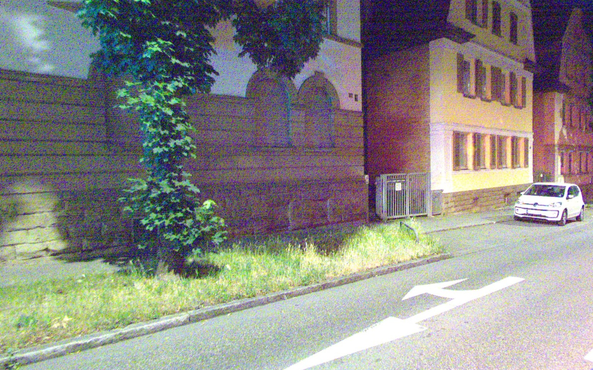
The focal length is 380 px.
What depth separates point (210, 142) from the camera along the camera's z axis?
8.25m

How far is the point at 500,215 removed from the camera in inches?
575

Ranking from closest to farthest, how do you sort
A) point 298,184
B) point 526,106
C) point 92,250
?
1. point 92,250
2. point 298,184
3. point 526,106

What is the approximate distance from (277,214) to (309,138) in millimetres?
2262

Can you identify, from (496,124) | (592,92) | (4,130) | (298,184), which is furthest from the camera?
(592,92)

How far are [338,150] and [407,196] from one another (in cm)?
623

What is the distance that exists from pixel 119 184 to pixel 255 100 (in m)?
3.54

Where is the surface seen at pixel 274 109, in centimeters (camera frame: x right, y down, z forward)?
(-56, -185, 948)

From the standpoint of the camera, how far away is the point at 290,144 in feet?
32.2

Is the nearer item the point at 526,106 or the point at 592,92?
the point at 526,106

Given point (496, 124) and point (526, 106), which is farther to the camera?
point (526, 106)

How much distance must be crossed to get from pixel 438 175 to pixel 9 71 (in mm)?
13479

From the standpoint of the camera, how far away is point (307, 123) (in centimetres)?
1016

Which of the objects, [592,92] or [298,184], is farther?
[592,92]

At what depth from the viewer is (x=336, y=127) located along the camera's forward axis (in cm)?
1068

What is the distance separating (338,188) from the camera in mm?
10685

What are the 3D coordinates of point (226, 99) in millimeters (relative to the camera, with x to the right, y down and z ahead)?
(-1566, -1861, 8468)

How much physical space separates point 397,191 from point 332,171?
3.21 m

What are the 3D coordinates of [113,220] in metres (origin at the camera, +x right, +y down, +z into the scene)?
(-3.38, 0.62, 7.02)

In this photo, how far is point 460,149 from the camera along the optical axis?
15061 millimetres

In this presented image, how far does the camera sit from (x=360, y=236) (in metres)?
7.53

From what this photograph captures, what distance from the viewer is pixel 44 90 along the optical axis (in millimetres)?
6339

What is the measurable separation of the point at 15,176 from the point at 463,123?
578 inches
